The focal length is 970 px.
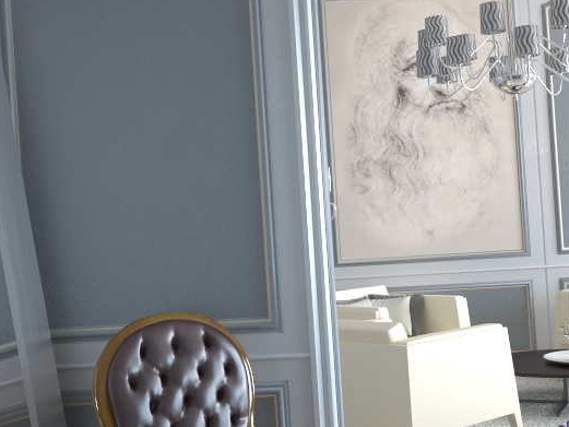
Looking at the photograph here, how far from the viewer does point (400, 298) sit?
5967 mm

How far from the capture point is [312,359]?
291 cm

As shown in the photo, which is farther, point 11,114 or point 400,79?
point 400,79

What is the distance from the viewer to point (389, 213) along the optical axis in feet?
21.4

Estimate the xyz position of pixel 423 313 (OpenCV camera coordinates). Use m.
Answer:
(0.86, 0.62, 6.02)

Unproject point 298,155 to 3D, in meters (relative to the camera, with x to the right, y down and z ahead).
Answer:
(0.04, -0.17, 2.92)

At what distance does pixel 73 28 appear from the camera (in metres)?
2.98

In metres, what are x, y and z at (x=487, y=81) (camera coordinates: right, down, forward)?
(1.35, -0.88, 6.49)

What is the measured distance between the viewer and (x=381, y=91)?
6541 millimetres

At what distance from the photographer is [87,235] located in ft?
9.76

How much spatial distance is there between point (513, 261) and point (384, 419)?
109 inches

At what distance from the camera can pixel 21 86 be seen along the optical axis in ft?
9.81

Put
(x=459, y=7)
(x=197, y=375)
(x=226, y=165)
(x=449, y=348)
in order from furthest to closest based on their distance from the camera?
(x=459, y=7) → (x=449, y=348) → (x=226, y=165) → (x=197, y=375)

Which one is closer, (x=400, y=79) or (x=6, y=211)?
(x=6, y=211)

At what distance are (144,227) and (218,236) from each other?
23 centimetres

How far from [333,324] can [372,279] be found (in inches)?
140

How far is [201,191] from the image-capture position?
2.95 metres

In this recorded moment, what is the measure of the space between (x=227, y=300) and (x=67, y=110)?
770 millimetres

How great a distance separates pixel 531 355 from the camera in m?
5.44

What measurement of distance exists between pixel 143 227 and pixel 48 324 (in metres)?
0.41

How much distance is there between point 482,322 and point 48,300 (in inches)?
161

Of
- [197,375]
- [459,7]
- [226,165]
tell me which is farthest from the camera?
[459,7]
